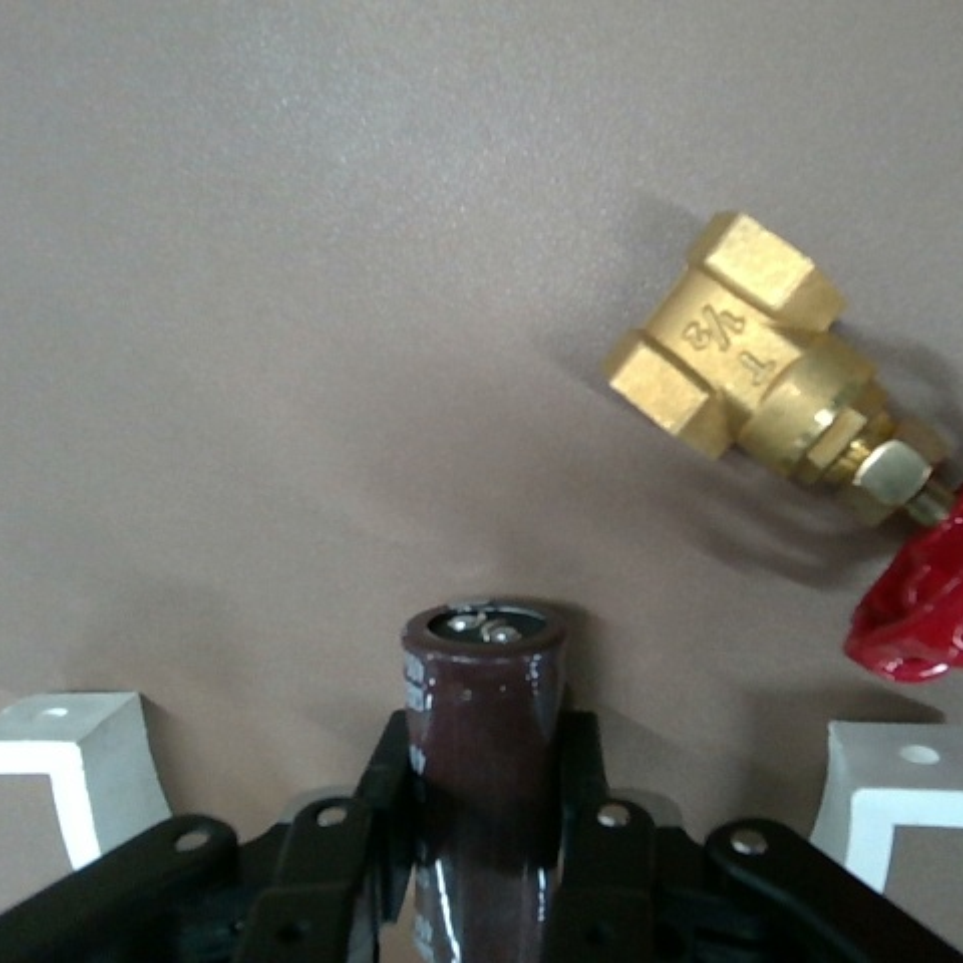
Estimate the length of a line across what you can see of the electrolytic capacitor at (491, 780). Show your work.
True size: about 2.5 cm
Edge pixels: (418, 780), (558, 780)
Apparent size = 558 - 418 = 140 px
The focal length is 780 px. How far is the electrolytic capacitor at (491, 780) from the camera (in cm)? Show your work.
Distance from the camera = focal length * true size / apparent size = 780 * 2.5 / 140 = 13.9 cm
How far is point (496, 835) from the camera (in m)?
0.133
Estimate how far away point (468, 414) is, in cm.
15.3
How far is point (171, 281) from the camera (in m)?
0.155
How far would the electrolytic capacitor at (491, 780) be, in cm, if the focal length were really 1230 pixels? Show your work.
Distance from the camera = focal length * true size / apparent size = 1230 * 2.5 / 140 = 22.0 cm
